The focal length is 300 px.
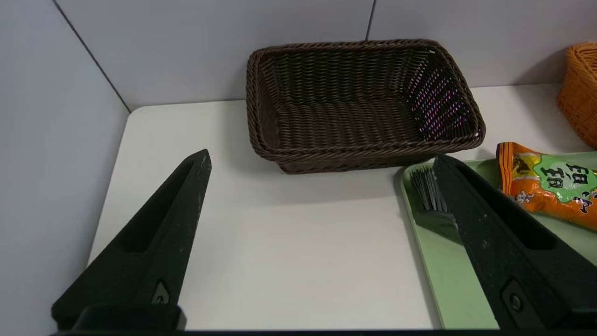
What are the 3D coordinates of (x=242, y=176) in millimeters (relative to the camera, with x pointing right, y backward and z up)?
(-83, -453, -10)

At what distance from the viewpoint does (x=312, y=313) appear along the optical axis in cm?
35.2

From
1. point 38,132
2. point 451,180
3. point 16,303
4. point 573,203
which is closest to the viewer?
point 451,180

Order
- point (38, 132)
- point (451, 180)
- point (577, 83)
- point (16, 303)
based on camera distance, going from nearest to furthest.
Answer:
point (451, 180) → point (16, 303) → point (38, 132) → point (577, 83)

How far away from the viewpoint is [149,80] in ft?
1.592

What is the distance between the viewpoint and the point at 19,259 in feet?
0.986

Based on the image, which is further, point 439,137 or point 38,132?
point 439,137

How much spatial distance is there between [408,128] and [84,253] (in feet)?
1.665

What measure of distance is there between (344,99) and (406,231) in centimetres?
24.5

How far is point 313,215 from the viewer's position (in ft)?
1.376

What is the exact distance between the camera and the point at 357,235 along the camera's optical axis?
40.4 cm

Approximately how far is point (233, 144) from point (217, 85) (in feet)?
0.359

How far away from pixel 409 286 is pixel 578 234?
0.249 m

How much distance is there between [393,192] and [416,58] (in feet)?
0.720

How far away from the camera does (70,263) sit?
1.219 ft

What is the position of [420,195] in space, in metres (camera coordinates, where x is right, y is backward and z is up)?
(0.167, -0.409, -0.035)

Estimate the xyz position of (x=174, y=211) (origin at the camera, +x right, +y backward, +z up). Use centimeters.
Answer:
(-3.5, -8.6, -1.2)

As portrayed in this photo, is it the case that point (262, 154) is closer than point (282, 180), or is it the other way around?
point (262, 154)

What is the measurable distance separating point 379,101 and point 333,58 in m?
0.117

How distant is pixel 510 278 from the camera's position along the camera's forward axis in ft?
0.256

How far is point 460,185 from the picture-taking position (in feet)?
0.335

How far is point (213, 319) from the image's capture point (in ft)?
1.141
